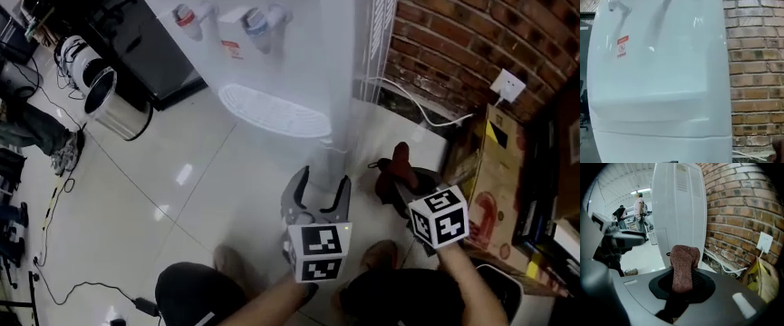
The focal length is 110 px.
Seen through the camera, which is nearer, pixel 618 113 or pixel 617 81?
pixel 618 113

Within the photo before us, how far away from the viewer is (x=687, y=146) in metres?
0.13

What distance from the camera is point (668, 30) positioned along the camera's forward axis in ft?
0.64

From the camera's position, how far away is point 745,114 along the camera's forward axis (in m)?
0.45

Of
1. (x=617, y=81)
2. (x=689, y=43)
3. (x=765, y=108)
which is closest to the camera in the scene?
(x=689, y=43)

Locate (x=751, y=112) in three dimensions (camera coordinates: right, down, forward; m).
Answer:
(0.319, 0.135, 0.438)

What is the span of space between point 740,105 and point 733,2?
0.55m

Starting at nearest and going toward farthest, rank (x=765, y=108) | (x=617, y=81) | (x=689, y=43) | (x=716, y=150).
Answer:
(x=716, y=150), (x=689, y=43), (x=617, y=81), (x=765, y=108)

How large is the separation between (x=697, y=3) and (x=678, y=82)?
0.451ft

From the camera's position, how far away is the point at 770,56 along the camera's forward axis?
426 millimetres

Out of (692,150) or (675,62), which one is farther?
(675,62)

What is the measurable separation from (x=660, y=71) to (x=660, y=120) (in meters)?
0.08

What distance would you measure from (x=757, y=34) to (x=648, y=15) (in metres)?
0.49

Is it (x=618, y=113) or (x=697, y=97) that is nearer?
(x=697, y=97)

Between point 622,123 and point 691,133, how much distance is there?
115 millimetres

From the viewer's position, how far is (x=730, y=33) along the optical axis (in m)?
0.52

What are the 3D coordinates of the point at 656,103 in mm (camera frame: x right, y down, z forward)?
(-34, 27, 148)

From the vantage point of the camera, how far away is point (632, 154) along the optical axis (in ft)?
0.56

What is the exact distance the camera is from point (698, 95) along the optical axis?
5.30 inches

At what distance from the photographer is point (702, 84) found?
15.0 centimetres

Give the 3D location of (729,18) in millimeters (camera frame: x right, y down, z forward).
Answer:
(225, -338, 526)

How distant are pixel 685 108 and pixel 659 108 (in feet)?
0.12

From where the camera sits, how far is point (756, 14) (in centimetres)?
47.1
